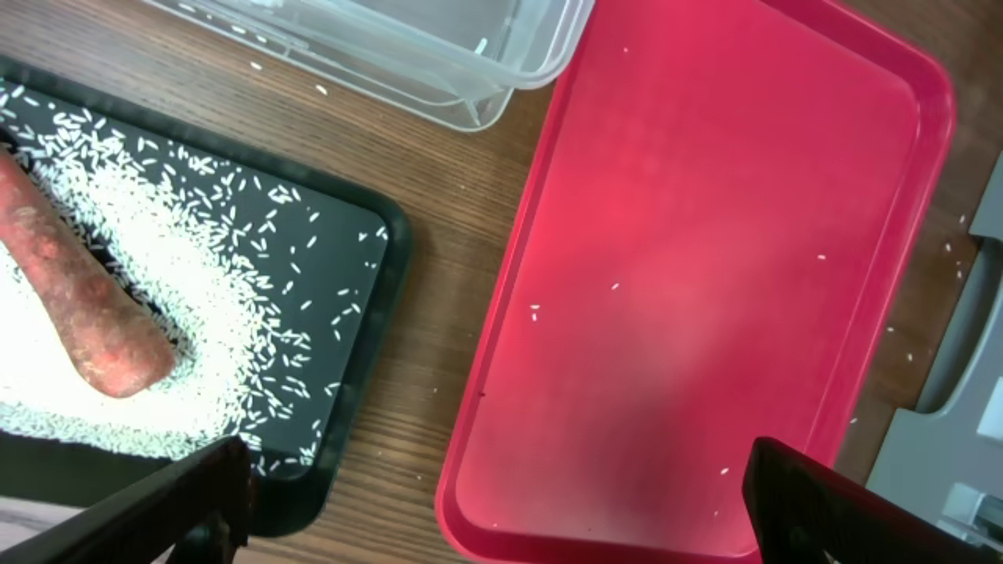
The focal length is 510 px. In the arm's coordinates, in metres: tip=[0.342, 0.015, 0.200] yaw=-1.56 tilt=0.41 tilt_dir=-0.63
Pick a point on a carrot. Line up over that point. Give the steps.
Carrot: pixel (119, 351)
Spot straight below the gripper: (410, 294)
Error right in the picture ≈ -0.135 m
Error up in the picture ≈ -0.016 m
Picture right, in the arm's axes = (cos(yaw), sin(yaw)) = (cos(-1.56), sin(-1.56)) = (0.011, -1.000)
Picture up, in the arm's axes = (-sin(yaw), cos(yaw)) = (1.000, 0.011)
Move = error right × picture right + error up × picture up = -0.135 × (0.011, -1.000) + (-0.016) × (1.000, 0.011) = (-0.017, 0.135) m
Goal = tip + move = (0.342, 0.015) + (-0.017, 0.135) = (0.325, 0.150) m
Length of the move = √((-0.017)² + 0.135²) = 0.136 m
Lined up before moving (within 0.02 m)? 0.136 ≥ 0.02, so no
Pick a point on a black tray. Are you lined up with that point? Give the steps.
Black tray: pixel (54, 472)
Spot straight below the gripper: (410, 294)
Error right in the picture ≈ -0.179 m
Error up in the picture ≈ -0.082 m
Picture right, in the arm's axes = (cos(yaw), sin(yaw)) = (cos(-1.56), sin(-1.56)) = (0.011, -1.000)
Picture up, in the arm's axes = (-sin(yaw), cos(yaw)) = (1.000, 0.011)
Move = error right × picture right + error up × picture up = -0.179 × (0.011, -1.000) + (-0.082) × (1.000, 0.011) = (-0.084, 0.178) m
Goal = tip + move = (0.342, 0.015) + (-0.084, 0.178) = (0.258, 0.193) m
Length of the move = √((-0.084)² + 0.178²) = 0.197 m
Lined up (within 0.02 m)? 0.197 ≥ 0.02, so no
